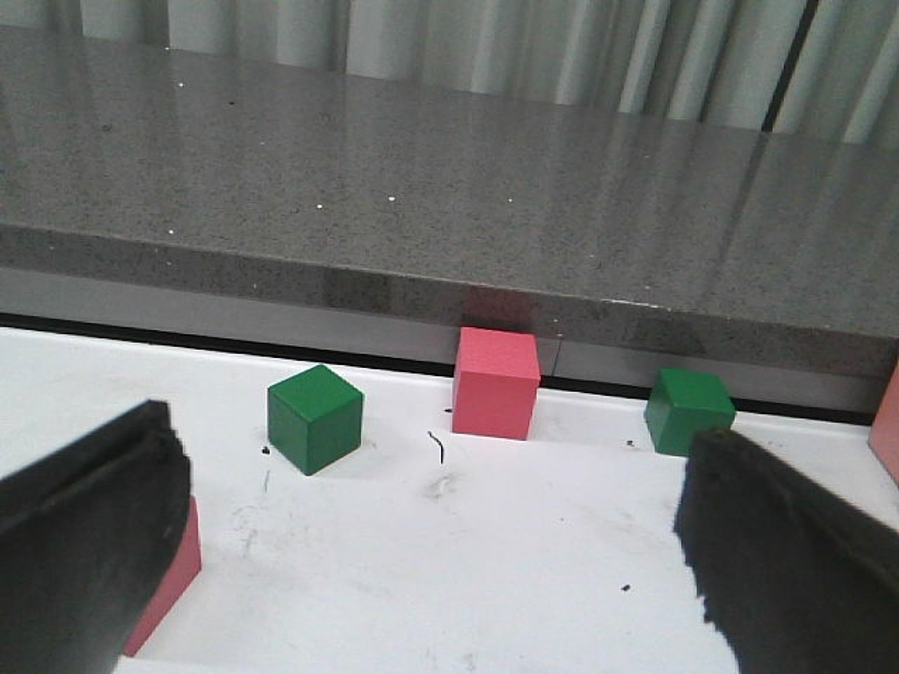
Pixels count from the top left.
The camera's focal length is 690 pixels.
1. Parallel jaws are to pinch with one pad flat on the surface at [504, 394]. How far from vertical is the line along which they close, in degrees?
89
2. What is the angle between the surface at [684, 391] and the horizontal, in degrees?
2
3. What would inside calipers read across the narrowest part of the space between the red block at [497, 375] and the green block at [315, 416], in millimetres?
69
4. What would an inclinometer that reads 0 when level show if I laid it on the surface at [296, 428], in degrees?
88
